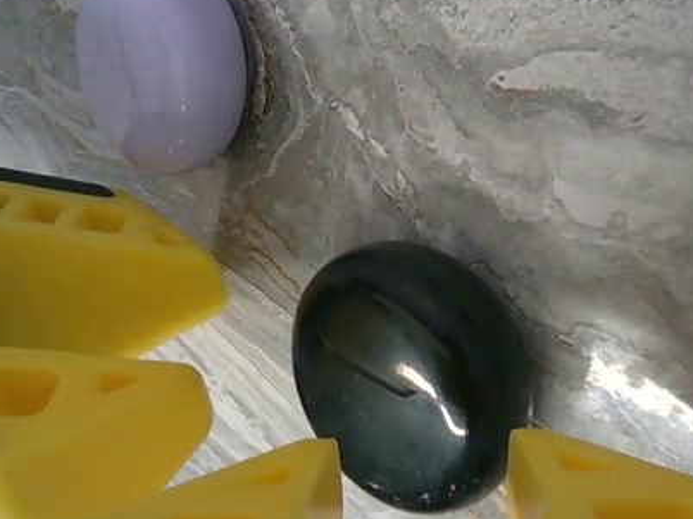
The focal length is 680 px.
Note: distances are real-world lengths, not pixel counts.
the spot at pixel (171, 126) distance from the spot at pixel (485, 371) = 84 mm
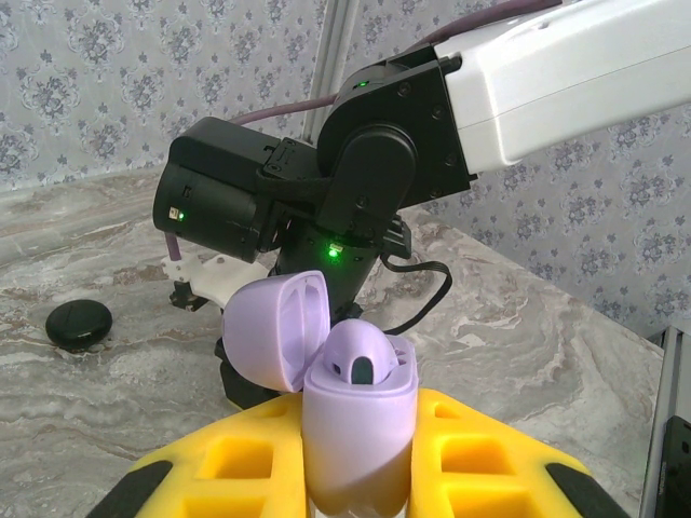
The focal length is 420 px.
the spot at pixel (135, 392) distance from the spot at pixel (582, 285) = 663 mm
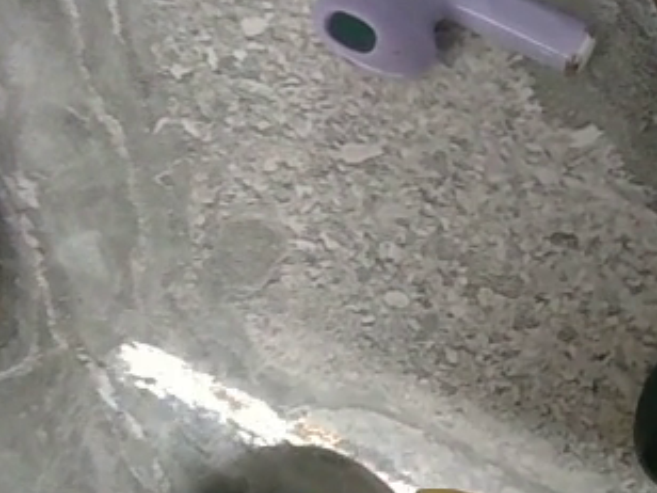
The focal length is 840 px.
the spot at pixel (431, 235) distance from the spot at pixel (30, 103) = 67 mm
